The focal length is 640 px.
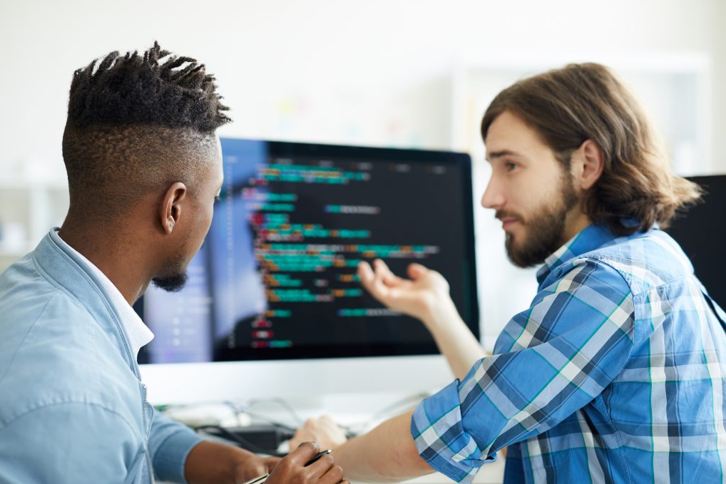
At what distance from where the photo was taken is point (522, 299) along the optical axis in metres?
3.45

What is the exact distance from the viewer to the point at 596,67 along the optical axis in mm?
1131

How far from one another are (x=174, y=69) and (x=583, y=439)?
717mm

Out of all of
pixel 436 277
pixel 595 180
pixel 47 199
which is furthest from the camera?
pixel 47 199

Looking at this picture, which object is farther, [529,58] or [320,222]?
[529,58]

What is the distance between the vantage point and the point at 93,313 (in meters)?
0.66

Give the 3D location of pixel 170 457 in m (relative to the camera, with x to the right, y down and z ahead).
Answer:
(-0.29, 0.33, 0.97)

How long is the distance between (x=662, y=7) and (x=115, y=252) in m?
3.91

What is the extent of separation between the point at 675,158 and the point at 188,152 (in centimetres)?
326

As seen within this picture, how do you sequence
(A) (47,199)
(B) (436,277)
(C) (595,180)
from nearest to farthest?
(C) (595,180) → (B) (436,277) → (A) (47,199)

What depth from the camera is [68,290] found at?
0.66 m

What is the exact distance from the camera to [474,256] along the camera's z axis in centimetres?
136

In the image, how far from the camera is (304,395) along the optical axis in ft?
4.07

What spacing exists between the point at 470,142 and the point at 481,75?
431 mm

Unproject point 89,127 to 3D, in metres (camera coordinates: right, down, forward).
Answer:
(-0.31, -0.13, 0.71)

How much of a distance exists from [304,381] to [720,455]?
0.71 metres

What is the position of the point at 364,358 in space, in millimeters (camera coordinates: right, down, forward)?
(4, 232, 1272)

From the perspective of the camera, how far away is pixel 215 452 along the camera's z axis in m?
0.96

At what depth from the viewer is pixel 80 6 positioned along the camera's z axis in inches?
129

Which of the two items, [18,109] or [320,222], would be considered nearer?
[320,222]

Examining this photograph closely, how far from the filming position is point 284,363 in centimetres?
122

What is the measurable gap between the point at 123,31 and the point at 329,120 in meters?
1.15
